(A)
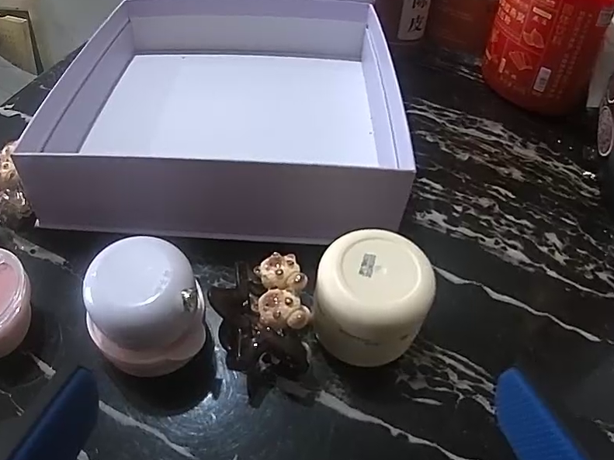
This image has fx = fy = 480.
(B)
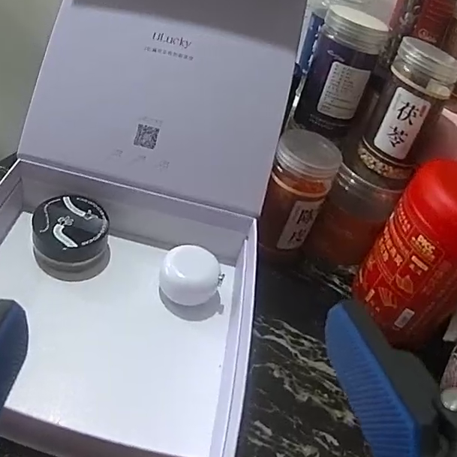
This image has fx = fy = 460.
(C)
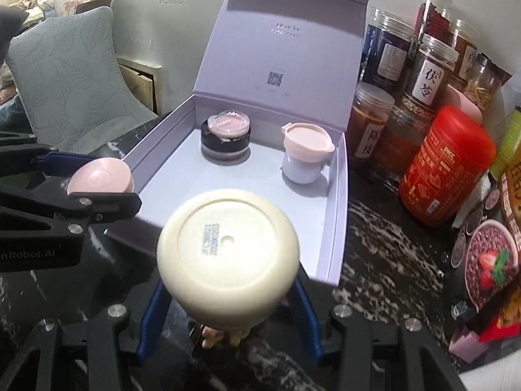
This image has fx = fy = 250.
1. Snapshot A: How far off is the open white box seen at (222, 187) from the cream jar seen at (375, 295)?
about 9.9 centimeters
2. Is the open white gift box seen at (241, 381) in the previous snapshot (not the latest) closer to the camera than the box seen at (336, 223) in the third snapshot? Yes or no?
no
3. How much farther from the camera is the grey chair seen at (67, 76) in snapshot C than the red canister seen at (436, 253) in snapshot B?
33.3 centimeters
